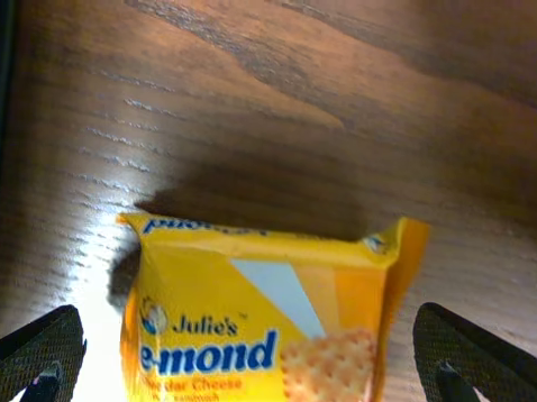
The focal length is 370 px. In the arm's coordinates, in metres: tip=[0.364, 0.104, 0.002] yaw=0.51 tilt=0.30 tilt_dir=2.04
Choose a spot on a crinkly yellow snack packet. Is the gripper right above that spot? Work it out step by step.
Crinkly yellow snack packet: pixel (262, 307)
Going straight down, the gripper lands at: (242, 334)
Error right in the picture: about 0.005 m
Error up in the picture: about 0.011 m
Picture right, in the arm's axes = (cos(yaw), sin(yaw)) = (cos(0.51), sin(0.51)) = (0.873, 0.488)
Picture up, in the arm's axes = (-sin(yaw), cos(yaw)) = (-0.488, 0.873)
Move = error right * picture right + error up * picture up = 0.005 * (0.873, 0.488) + 0.011 * (-0.488, 0.873) = (-0.001, 0.012) m
New position = tip + move = (0.364, 0.104) + (-0.001, 0.012) = (0.363, 0.116) m
Length of the move = sqrt((-0.001)^2 + 0.012^2) = 0.012 m
Lined up (within 0.02 m)? 0.012 < 0.02, so yes
